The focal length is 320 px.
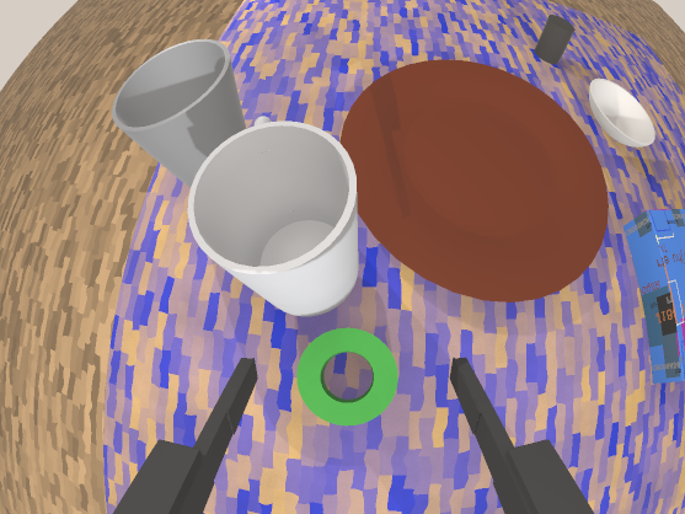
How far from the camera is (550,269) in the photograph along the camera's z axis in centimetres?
20.3

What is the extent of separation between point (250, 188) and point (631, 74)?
0.569 metres

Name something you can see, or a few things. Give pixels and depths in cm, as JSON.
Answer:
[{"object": "cup", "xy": [172, 94], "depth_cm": 20.1}, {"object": "mug", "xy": [281, 214], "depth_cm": 21.7}, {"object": "plate", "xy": [476, 180], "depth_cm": 24.0}, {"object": "bowl", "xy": [620, 113], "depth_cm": 26.1}, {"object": "cylinder", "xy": [554, 39], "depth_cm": 26.3}]

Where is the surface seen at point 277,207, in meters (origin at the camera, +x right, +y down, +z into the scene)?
(-0.043, -0.032, 0.207)

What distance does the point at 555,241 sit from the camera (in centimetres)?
21.3

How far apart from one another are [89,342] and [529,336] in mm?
1428

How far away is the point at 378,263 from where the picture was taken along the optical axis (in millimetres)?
226

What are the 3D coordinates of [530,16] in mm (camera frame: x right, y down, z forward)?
(290, -364, 336)

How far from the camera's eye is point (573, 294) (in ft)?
0.684

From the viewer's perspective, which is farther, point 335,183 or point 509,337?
point 509,337

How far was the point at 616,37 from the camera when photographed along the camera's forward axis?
33.2cm

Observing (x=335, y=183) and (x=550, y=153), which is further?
(x=550, y=153)

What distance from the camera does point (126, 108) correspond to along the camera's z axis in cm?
16.7

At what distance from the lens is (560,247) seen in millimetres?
210

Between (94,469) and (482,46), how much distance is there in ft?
5.541

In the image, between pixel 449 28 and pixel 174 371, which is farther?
pixel 449 28

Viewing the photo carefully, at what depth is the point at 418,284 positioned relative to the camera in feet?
0.722

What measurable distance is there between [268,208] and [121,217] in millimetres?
1330
